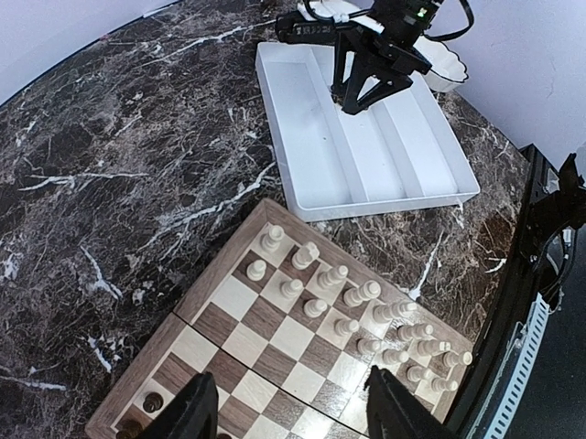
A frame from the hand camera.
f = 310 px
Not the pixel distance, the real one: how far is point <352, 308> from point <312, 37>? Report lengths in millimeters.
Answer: Looks like 255mm.
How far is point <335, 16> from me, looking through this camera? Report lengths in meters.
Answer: I'd estimate 0.253m.
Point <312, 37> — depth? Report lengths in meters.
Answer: It's roughly 0.253m from the lens.
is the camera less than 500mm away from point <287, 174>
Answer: Yes.
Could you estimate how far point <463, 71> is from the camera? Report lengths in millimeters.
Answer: It's roughly 483mm from the lens.
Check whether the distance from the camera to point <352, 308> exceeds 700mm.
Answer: No.
